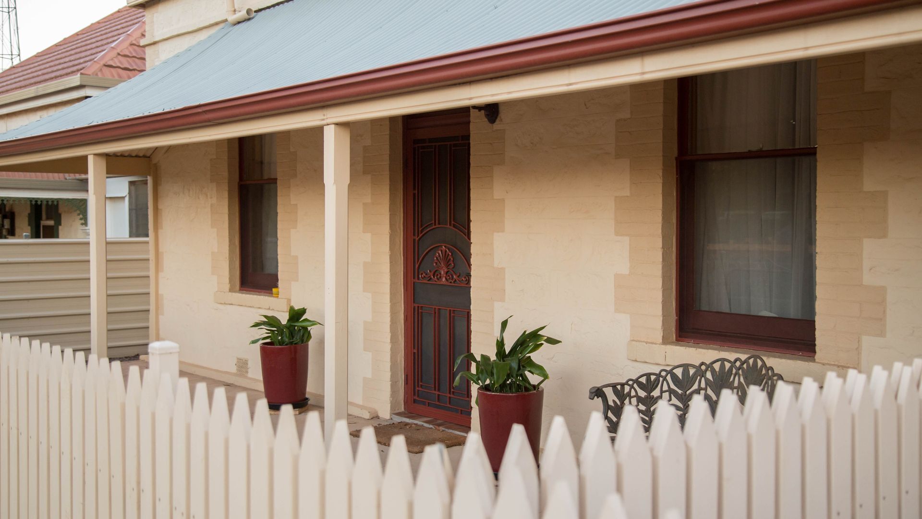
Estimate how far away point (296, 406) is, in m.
7.711
